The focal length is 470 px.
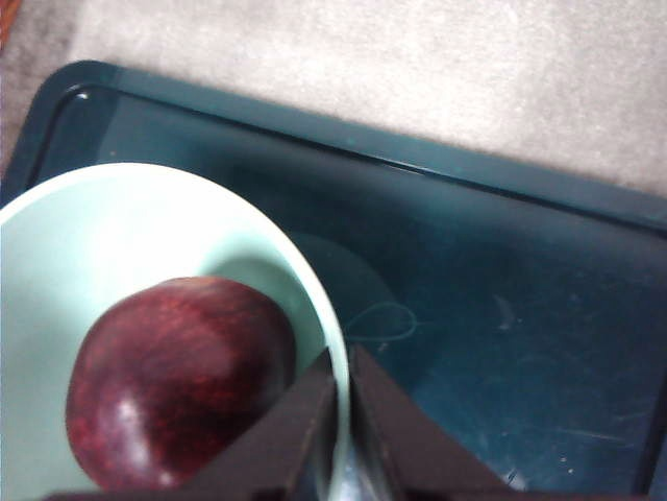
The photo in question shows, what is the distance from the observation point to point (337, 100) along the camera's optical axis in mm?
174

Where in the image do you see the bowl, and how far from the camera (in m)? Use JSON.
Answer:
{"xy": [64, 270], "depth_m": 0.135}

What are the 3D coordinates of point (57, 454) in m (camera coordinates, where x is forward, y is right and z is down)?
(0.139, -0.084, 0.061)

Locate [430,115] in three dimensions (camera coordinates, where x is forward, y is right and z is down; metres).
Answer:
(0.165, 0.031, -0.047)

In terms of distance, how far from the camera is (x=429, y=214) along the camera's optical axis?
0.159 metres

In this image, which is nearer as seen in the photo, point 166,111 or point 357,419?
point 357,419

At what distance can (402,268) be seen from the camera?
15.9 cm

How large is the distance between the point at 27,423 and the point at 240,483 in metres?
0.104

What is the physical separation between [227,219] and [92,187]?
0.034 m

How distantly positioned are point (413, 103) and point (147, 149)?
4.13 inches

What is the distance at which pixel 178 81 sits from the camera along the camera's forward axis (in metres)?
0.184

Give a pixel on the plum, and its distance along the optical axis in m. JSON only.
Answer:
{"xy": [176, 382], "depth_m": 0.108}

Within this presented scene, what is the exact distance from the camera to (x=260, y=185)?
17.4 centimetres

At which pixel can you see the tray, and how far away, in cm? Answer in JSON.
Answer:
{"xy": [500, 292], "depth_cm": 15.1}

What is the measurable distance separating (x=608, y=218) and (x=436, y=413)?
0.266ft

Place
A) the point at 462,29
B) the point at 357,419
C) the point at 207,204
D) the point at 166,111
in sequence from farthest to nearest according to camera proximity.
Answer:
the point at 166,111 → the point at 462,29 → the point at 207,204 → the point at 357,419

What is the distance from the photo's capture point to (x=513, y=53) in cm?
16.2

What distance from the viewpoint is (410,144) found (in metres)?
0.161

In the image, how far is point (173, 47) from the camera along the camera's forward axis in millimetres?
192

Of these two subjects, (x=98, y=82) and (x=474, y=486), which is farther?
(x=98, y=82)
